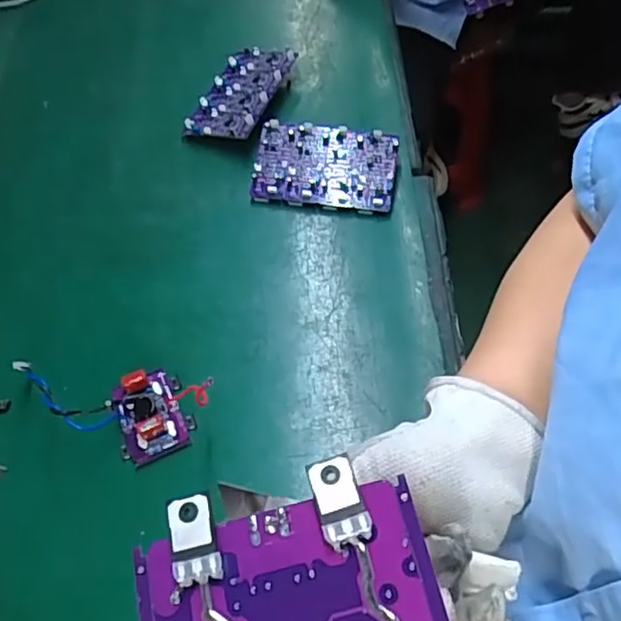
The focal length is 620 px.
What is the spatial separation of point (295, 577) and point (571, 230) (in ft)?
0.891

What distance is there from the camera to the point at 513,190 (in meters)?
1.797

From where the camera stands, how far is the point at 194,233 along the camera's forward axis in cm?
83.6

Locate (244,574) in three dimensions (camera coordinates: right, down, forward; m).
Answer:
(-0.022, 0.088, 0.206)

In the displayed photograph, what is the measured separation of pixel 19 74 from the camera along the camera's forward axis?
3.293 ft

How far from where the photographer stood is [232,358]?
2.422 ft

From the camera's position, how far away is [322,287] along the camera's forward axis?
0.779m

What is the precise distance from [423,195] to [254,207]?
0.766ft

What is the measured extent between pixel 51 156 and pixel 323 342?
49.2 cm

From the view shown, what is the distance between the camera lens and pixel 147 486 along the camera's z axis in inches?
25.81

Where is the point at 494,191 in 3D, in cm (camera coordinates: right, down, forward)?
(53.0, -34.3, 178.0)

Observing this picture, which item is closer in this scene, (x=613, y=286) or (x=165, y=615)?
(x=165, y=615)

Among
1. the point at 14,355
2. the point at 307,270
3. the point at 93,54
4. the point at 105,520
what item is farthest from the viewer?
the point at 93,54

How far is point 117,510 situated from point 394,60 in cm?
78.7

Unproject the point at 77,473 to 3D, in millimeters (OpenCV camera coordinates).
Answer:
(-254, 177, 671)

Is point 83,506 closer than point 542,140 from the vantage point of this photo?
Yes

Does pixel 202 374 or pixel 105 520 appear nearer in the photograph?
pixel 105 520

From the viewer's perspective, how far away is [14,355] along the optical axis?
2.343 ft

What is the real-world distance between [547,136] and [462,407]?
1.690 m

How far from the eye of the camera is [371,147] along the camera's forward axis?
845mm

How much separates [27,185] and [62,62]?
257 millimetres

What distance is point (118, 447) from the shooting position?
2.242 feet

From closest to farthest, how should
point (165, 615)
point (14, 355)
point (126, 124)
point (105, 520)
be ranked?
point (165, 615) → point (105, 520) → point (14, 355) → point (126, 124)
